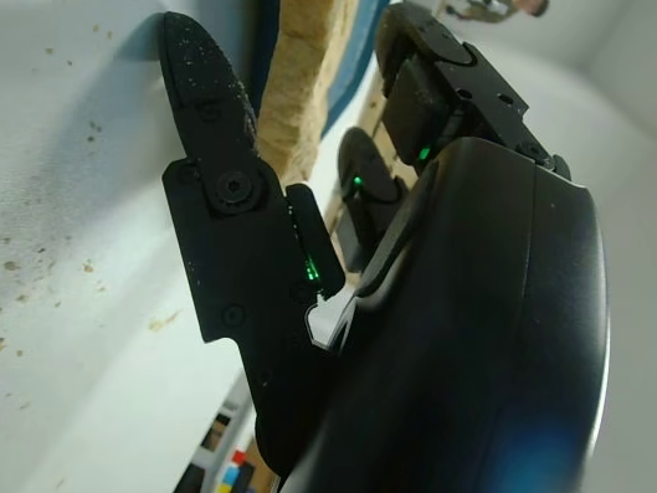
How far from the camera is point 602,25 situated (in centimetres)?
347.5

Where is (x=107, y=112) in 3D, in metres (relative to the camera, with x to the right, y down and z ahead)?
(-0.052, -0.032, 0.087)

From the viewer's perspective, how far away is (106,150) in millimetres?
93

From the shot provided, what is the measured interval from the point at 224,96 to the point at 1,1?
3.8cm

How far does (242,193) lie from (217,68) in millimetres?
31

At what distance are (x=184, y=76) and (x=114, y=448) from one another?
0.192 metres

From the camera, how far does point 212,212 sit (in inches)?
2.99

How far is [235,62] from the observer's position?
13.0 cm

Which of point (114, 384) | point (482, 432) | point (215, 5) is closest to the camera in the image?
point (482, 432)

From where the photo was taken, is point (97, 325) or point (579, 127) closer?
point (97, 325)

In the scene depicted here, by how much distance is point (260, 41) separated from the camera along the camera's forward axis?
0.445ft

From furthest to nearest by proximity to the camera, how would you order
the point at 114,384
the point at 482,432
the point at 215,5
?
the point at 114,384 > the point at 215,5 > the point at 482,432

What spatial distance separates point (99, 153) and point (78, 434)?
0.384 ft

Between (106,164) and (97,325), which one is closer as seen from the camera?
(106,164)

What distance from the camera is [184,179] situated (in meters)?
0.077

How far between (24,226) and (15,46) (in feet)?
0.123

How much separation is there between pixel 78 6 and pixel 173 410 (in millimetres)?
266

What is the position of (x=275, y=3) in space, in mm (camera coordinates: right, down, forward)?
(-19, -85, 125)

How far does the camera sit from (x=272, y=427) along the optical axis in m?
0.070

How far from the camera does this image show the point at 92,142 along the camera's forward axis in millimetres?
87

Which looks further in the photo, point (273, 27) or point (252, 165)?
point (273, 27)

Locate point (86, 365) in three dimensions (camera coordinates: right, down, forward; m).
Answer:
(-0.082, 0.040, 0.131)

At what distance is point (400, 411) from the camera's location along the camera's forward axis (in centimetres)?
5.4
